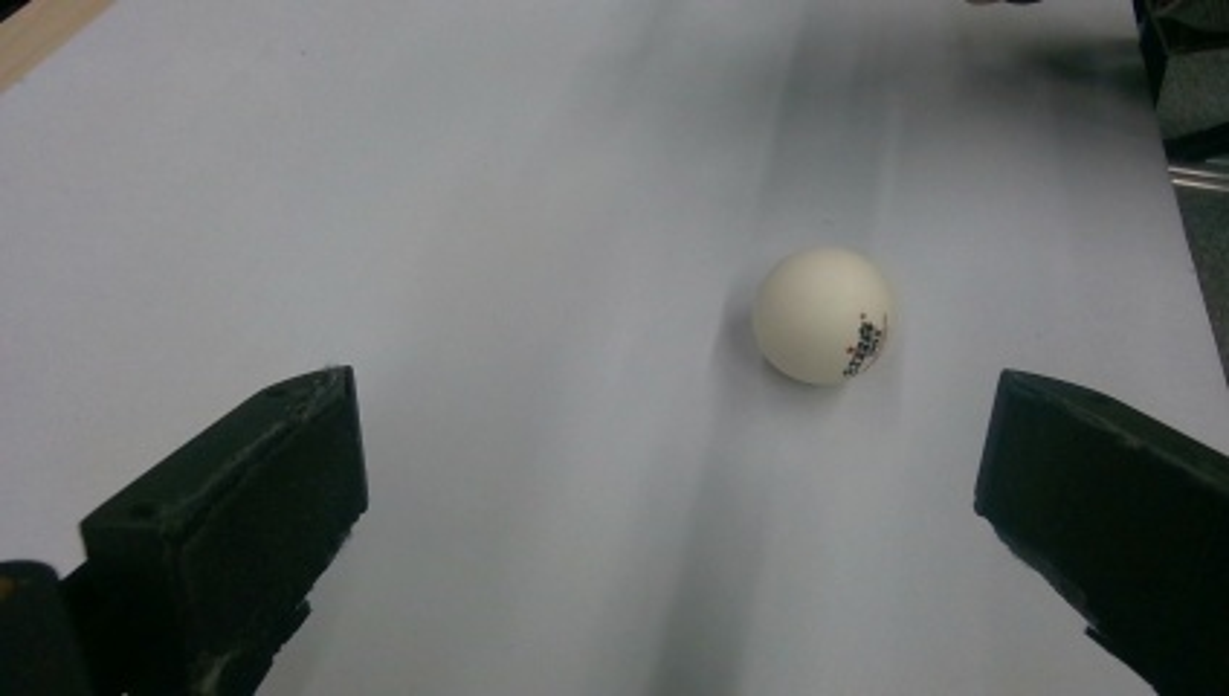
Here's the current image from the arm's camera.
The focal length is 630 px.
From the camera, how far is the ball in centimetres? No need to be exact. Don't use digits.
seventeen centimetres
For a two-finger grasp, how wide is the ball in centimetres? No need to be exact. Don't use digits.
four centimetres
